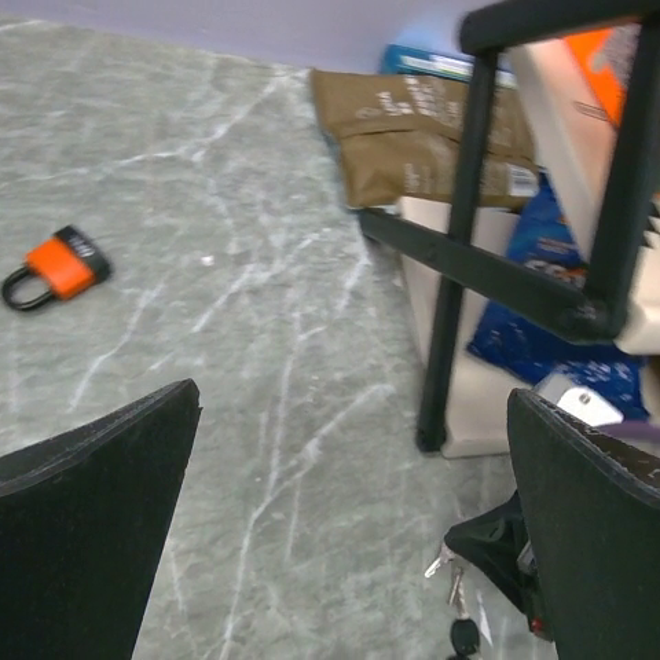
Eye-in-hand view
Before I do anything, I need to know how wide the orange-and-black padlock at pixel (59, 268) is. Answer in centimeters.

4.4cm

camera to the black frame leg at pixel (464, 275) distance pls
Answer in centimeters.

35.0cm

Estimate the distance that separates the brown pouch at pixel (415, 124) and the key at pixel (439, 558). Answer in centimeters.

42.3cm

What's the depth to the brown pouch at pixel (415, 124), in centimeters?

56.7cm

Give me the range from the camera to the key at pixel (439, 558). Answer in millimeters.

408mm

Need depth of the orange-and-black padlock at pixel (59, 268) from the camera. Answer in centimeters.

38.7cm

